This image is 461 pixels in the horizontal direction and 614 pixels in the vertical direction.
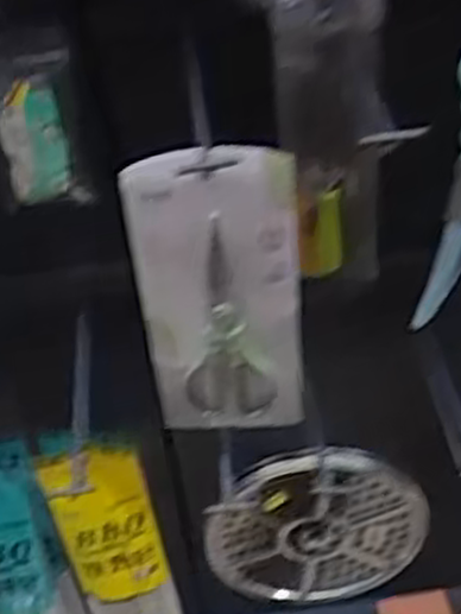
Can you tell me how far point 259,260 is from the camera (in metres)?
0.729

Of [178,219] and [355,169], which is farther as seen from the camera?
[355,169]

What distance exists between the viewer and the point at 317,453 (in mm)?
886

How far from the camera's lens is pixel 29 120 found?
80.1 centimetres

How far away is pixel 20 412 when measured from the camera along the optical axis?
1.256 m

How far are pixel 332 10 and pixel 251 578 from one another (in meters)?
0.618

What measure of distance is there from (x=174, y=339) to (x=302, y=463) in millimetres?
200

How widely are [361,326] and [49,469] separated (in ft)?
1.687

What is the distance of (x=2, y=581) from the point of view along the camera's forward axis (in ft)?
3.061

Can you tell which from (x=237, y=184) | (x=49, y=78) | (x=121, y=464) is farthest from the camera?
(x=121, y=464)

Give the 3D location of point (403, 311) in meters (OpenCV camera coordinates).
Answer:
(0.223, 0.008, 1.234)

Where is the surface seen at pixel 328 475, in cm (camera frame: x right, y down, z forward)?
(9.3, 16.0, 88.6)

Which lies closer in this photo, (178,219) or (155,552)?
(178,219)

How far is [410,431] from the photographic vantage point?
1.387 meters

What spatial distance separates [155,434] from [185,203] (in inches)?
27.04

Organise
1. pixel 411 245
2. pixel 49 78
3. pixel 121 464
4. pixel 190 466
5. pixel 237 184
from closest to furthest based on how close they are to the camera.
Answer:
pixel 237 184
pixel 49 78
pixel 121 464
pixel 411 245
pixel 190 466

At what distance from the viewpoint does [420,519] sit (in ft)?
3.114

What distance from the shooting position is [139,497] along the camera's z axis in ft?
3.039

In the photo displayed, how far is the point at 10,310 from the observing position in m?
1.123

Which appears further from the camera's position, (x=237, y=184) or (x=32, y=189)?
(x=32, y=189)

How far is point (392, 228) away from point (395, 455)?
507mm

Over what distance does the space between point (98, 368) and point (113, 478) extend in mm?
363

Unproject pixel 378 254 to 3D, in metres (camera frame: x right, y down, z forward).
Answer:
(0.157, -0.054, 1.020)
